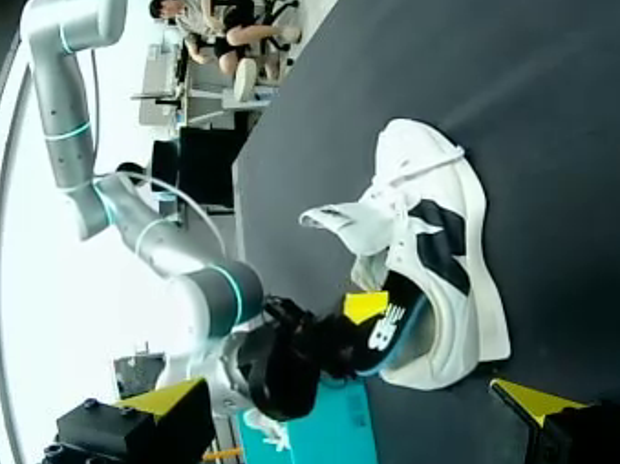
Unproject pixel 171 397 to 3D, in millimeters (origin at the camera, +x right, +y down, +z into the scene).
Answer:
(-37, 42, 89)

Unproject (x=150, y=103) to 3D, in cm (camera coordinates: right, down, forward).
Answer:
(-155.9, -124.0, 337.8)

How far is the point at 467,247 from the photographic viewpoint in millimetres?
346

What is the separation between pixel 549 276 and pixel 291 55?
9.827 feet

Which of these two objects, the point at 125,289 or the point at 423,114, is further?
the point at 125,289

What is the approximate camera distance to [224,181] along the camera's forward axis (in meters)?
2.27

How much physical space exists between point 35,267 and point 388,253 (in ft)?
11.17

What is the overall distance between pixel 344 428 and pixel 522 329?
0.33 m

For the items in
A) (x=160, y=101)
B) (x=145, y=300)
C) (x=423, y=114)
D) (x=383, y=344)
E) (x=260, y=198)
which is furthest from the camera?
(x=160, y=101)

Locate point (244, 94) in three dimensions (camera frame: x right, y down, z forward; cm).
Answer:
(-48.0, -97.5, 259.7)

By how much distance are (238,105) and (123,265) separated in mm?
1640

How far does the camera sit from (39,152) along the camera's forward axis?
293.1cm

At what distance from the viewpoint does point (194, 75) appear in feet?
10.66

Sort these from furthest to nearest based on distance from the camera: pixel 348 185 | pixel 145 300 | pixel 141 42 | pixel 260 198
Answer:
pixel 141 42, pixel 145 300, pixel 260 198, pixel 348 185

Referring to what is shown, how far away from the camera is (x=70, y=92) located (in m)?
0.52

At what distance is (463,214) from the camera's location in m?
0.35

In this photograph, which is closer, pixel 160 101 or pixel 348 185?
pixel 348 185

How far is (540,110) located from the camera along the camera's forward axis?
0.29m

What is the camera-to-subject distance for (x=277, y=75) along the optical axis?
3.09 m

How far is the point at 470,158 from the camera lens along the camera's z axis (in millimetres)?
371

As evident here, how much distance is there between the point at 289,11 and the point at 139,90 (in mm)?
1710

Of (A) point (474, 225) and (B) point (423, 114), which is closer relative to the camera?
(A) point (474, 225)

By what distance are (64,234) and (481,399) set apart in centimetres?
343.2
